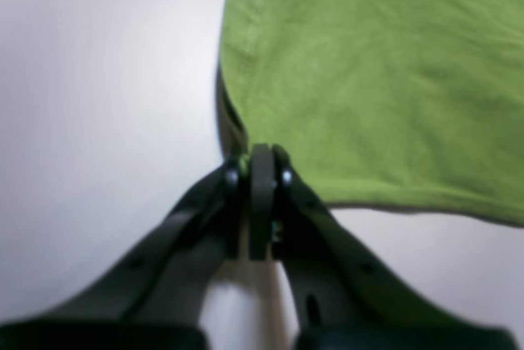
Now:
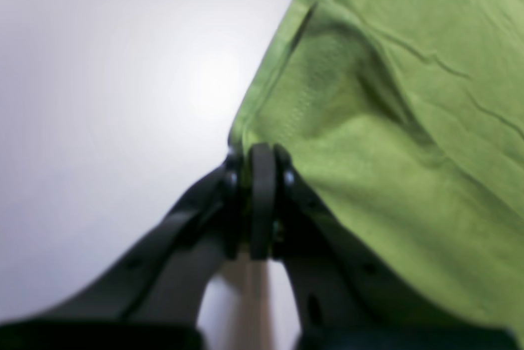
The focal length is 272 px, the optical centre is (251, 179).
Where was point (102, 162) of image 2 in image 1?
[76, 22]
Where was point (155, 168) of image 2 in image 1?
[128, 22]
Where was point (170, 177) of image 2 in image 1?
[144, 30]
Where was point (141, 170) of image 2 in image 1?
[115, 26]
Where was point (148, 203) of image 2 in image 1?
[126, 56]
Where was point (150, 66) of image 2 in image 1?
out of view
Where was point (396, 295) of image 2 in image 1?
on the gripper
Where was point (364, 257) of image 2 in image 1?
on the gripper
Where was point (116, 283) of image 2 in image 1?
on the gripper
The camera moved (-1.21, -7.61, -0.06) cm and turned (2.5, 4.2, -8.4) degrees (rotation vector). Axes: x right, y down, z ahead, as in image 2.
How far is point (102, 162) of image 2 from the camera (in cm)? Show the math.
In image 1: (76, 22)
Lens distortion: small
With the camera's turn undone = (76, 22) rotated by (-2.5, -4.2, 8.4) degrees = (77, 5)
Disparity in y = 5 - 162 = -157 px
Pixels from centre = 5 - 179 = -174 px
Depth = (focal length * move down - pixels from centre * move ahead) / disparity = (272 * (-7.61) - (-174) * (-0.06)) / (-157) = (-2069.92 - 10.44) / (-157) = -2080.36 / (-157) = 13.3 cm
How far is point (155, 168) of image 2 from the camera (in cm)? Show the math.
In image 1: (128, 22)
Lens distortion: small
With the camera's turn undone = (128, 22) rotated by (-2.5, -4.2, 8.4) degrees = (131, 15)
Disparity in y = 15 - 168 = -153 px
Pixels from centre = 15 - 179 = -164 px
Depth = (focal length * move down - pixels from centre * move ahead) / disparity = (272 * (-7.61) - (-164) * (-0.06)) / (-153) = (-2069.92 - 9.84) / (-153) = -2079.76 / (-153) = 13.6 cm
